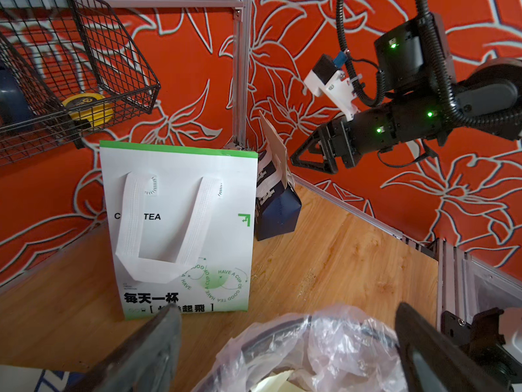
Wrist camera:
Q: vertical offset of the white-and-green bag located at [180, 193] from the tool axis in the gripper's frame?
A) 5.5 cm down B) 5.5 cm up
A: A
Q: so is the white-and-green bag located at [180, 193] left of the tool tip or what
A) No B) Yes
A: B
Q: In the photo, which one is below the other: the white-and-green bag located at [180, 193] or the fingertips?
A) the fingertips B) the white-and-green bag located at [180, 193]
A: A
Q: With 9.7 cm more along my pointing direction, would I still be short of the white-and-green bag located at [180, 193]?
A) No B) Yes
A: B
